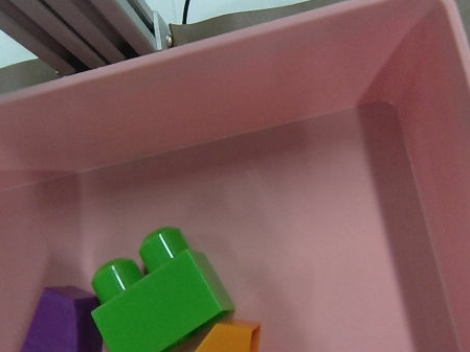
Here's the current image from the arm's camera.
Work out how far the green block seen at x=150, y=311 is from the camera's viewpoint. Approximately 0.255 m.
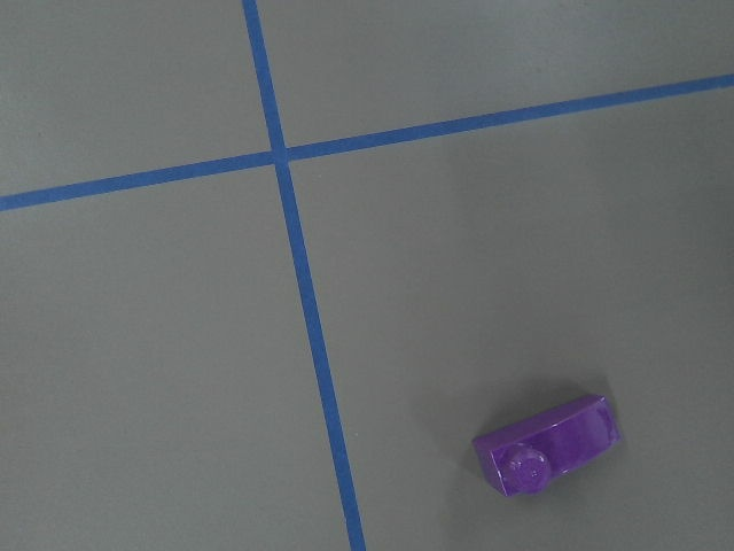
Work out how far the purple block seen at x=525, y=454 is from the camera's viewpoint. Approximately 0.321 m.
